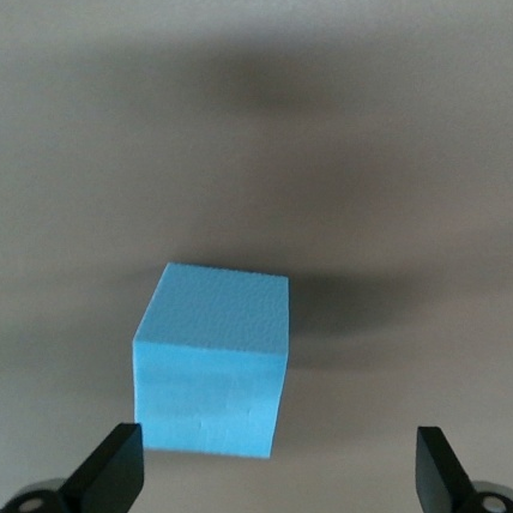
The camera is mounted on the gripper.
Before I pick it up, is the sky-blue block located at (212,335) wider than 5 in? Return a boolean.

false

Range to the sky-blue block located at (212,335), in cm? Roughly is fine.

19 cm

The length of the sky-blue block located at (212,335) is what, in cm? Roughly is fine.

9 cm

